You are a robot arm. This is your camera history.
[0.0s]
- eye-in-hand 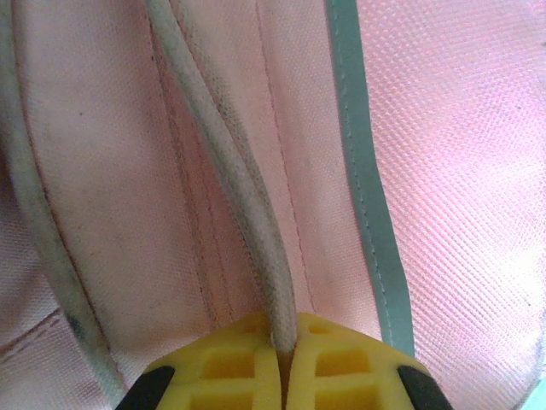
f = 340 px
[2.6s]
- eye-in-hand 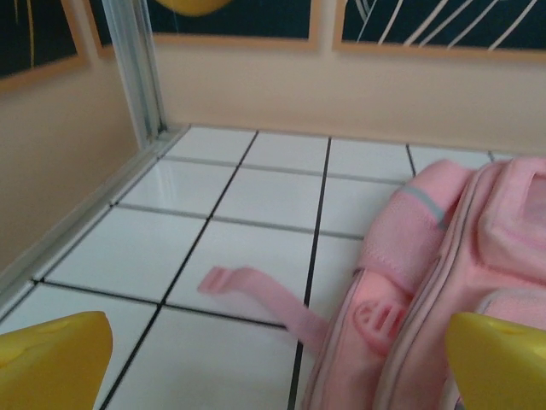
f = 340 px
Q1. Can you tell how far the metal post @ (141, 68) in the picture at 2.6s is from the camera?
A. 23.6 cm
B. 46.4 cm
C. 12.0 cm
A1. B. 46.4 cm

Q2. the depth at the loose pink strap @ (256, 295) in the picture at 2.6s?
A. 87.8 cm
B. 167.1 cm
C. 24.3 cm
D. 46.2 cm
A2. C. 24.3 cm

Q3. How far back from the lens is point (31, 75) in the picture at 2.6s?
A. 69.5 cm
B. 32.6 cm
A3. B. 32.6 cm

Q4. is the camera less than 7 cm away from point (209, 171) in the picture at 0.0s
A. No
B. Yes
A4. A. No

